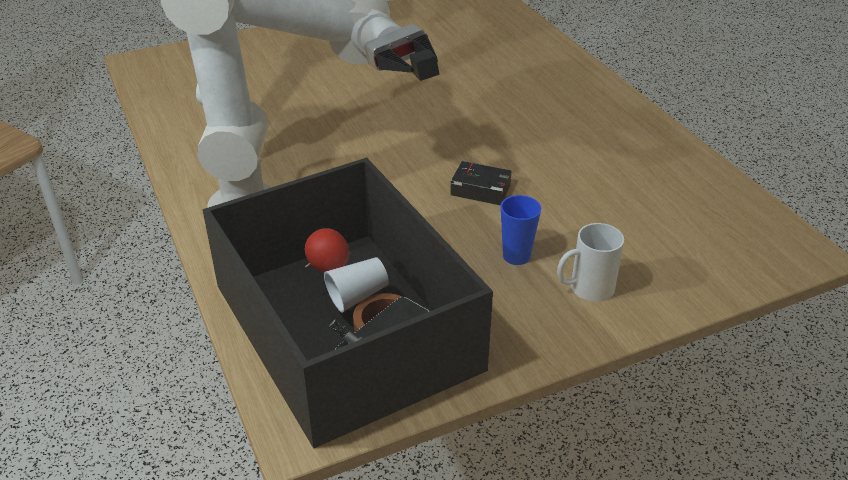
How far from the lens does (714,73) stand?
3.450 m

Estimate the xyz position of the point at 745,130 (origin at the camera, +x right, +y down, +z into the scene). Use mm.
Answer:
(1137, -387, 3130)

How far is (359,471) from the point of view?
2013 mm

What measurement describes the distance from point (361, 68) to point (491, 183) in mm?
602

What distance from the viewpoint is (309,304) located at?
59.27 inches

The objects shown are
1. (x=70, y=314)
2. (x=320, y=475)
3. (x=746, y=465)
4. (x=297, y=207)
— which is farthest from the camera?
(x=70, y=314)

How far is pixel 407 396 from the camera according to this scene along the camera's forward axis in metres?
1.322

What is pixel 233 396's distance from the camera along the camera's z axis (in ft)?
4.472

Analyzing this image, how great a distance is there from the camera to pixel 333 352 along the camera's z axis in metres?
1.191

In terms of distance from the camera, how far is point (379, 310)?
146.0 cm

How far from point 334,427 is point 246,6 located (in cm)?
68.6

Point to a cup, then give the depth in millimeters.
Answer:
[355,282], 1416 millimeters

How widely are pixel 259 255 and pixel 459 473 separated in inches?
30.68

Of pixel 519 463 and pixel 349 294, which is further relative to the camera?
pixel 519 463

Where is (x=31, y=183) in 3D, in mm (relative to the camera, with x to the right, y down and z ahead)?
(-1277, -184, 2880)

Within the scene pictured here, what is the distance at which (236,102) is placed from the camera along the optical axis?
1.507m

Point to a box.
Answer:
[480, 183]

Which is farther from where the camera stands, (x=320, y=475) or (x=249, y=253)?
(x=249, y=253)

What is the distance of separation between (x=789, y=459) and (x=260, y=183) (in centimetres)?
135.7
